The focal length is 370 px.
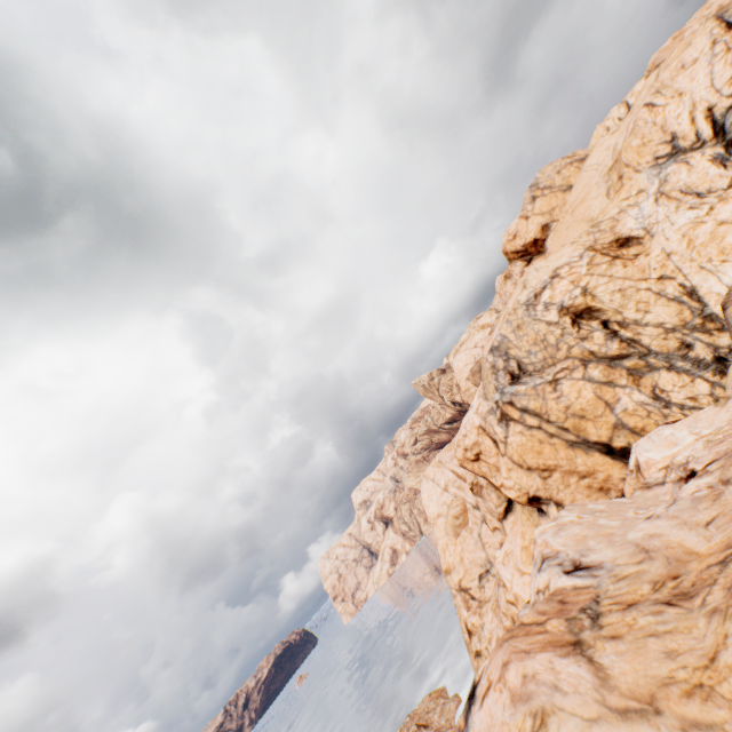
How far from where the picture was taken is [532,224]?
150ft

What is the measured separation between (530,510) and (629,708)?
2827 centimetres

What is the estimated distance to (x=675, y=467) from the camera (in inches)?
577

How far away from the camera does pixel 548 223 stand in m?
44.1

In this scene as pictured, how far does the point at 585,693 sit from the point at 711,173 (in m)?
30.3

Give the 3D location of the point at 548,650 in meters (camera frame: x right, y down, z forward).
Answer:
(4.56, 7.11, 9.16)

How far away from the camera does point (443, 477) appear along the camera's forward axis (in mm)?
55031

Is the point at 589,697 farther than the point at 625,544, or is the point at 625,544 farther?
the point at 625,544

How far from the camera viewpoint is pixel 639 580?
10.2 metres

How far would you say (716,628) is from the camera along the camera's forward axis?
24.8 ft

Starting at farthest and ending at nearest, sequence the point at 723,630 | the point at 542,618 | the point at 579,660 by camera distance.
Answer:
the point at 542,618, the point at 579,660, the point at 723,630

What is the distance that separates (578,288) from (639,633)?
22227mm

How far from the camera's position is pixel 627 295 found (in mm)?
24141

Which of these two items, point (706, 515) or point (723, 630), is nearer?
point (723, 630)

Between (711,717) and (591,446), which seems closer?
(711,717)

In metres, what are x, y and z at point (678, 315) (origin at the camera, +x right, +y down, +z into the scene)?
(19.44, -3.16, 22.75)

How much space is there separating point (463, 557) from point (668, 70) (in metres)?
54.4

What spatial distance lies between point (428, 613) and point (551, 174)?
81951mm

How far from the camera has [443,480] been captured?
55.0 m

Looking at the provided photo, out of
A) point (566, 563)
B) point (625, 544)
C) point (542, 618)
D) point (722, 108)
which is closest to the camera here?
point (542, 618)

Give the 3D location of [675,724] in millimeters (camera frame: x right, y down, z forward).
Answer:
(5501, 6376, 6508)

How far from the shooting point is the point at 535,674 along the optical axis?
28.3 ft

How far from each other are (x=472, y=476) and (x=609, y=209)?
1068 inches
